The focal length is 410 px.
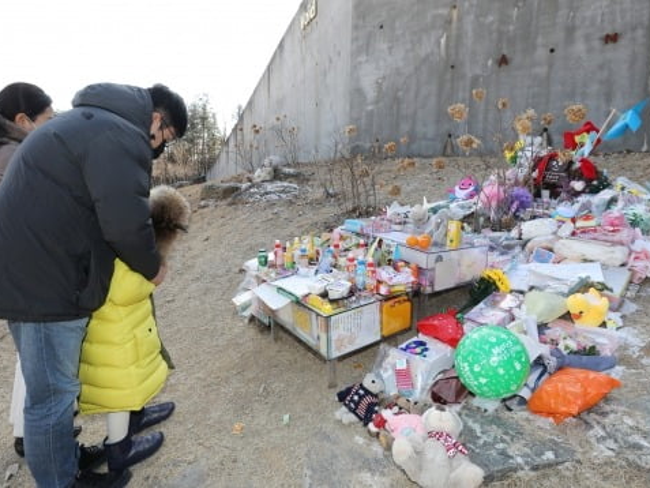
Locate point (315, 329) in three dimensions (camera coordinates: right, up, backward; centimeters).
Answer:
(-5, -42, -205)

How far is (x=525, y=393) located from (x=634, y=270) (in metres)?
1.41

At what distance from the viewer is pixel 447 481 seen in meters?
1.37

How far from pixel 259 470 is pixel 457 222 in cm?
166

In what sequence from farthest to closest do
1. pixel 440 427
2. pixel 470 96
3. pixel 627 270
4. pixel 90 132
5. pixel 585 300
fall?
1. pixel 470 96
2. pixel 627 270
3. pixel 585 300
4. pixel 440 427
5. pixel 90 132

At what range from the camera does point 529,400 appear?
1.69 metres

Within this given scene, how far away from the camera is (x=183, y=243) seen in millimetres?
5216

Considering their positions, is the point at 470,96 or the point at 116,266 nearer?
the point at 116,266

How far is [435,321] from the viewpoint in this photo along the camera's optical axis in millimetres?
2085

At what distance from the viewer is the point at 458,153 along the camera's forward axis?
6.59 metres

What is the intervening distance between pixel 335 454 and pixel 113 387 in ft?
2.83

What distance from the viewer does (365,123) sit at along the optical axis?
309 inches

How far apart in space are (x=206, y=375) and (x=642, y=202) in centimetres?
349

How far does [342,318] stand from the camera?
6.47 ft

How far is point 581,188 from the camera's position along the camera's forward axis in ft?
11.7

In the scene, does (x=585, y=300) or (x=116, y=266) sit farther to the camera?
(x=585, y=300)

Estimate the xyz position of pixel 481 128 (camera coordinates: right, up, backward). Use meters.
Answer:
(2.35, 1.72, -6.15)

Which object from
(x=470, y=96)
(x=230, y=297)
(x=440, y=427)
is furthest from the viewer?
(x=470, y=96)

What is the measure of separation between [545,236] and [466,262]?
0.85 metres

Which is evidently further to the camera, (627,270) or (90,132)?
(627,270)

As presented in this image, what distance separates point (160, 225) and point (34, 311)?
0.48m

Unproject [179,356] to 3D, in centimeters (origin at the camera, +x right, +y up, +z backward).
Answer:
(-95, -73, -268)

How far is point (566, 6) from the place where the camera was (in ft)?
17.1
